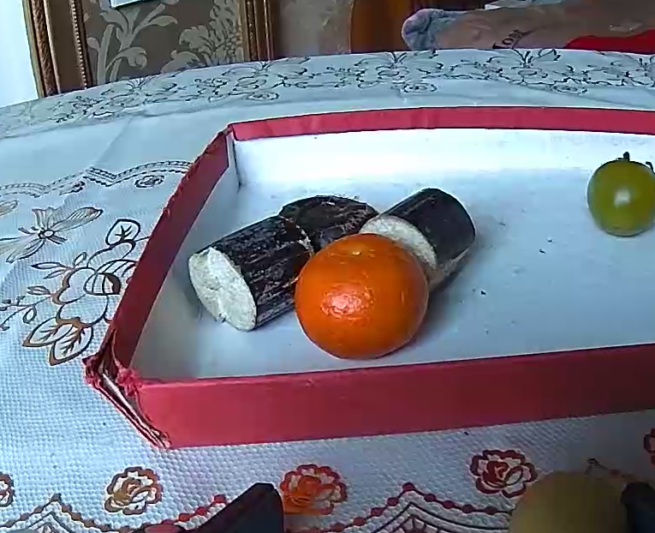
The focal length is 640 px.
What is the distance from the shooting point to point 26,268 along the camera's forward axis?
0.973ft

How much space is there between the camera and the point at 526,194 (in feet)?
0.999

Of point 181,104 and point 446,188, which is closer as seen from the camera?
point 446,188

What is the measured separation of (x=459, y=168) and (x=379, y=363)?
15.5cm

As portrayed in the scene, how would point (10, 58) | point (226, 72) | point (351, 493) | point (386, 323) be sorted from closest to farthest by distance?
1. point (351, 493)
2. point (386, 323)
3. point (226, 72)
4. point (10, 58)

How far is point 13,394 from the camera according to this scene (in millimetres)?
214

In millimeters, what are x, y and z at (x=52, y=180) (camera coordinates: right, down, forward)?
(-184, -60, 396)

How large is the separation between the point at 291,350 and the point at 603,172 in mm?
154

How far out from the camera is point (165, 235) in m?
0.241

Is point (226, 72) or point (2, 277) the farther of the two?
point (226, 72)

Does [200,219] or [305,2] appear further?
[305,2]

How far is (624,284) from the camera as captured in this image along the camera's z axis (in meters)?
0.235

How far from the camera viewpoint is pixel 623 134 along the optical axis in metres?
0.319

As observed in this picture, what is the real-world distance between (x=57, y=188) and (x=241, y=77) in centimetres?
22.7

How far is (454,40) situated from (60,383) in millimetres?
1004

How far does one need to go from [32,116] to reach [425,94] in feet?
1.210

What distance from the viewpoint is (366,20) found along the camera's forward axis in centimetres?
119.4

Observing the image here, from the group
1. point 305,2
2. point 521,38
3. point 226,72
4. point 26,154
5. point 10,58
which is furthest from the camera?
point 305,2

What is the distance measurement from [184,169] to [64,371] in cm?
18.6

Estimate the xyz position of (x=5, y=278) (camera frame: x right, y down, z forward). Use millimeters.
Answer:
(-160, 1, 288)

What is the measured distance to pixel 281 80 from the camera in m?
0.529

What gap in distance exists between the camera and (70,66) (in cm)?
83.7

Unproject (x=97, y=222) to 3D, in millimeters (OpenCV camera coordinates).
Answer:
(-125, -26, 331)
